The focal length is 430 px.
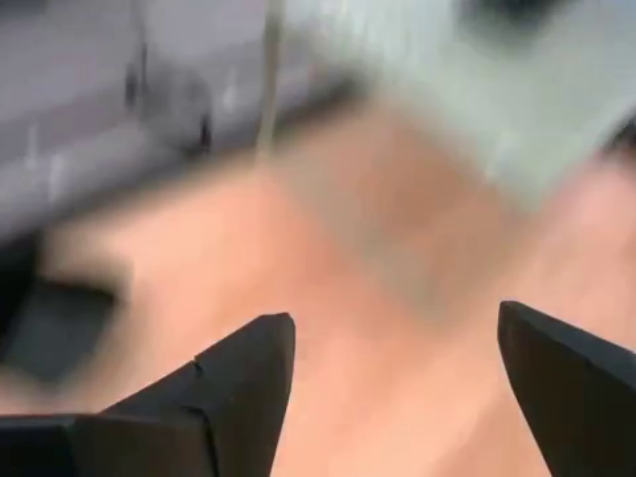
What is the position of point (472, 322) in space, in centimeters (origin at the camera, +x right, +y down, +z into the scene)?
(12.3, 6.7, 33.2)

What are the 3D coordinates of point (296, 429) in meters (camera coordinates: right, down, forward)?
(-0.014, 0.123, 0.276)

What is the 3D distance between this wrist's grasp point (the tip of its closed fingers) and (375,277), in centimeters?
23.9

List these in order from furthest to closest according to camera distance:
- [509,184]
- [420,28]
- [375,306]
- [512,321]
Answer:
[375,306], [420,28], [509,184], [512,321]

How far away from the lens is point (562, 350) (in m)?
0.075

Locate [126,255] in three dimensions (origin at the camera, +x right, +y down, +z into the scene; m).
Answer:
(-0.143, 0.013, 0.334)

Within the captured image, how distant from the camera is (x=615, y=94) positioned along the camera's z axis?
0.265m

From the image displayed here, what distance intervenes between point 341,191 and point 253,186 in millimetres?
78

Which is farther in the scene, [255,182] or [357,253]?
[255,182]

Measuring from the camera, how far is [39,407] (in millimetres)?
269

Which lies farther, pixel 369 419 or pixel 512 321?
pixel 369 419

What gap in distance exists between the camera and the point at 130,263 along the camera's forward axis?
1.083 ft

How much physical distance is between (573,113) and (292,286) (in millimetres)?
225

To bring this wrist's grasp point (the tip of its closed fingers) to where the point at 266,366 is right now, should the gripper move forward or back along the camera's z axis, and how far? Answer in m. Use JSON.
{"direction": "back", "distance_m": 0.025}

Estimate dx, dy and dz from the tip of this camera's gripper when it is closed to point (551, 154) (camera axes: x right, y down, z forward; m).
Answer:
(0.109, -0.066, 0.116)

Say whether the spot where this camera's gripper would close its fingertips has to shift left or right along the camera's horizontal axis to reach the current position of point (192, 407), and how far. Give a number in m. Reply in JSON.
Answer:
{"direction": "left", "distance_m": 0.037}

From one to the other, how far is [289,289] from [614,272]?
298 mm

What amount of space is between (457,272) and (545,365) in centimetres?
28.5

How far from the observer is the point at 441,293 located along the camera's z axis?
34.3cm

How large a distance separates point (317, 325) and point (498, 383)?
0.463 feet

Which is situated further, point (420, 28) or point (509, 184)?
point (420, 28)

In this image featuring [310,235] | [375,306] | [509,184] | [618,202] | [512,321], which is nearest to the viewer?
[512,321]

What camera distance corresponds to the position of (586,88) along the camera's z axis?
0.265 meters

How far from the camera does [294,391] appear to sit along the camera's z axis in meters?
0.290

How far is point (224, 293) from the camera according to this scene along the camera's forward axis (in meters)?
0.325

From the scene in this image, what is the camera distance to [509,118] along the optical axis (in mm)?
236

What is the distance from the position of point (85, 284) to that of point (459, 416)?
0.278 metres
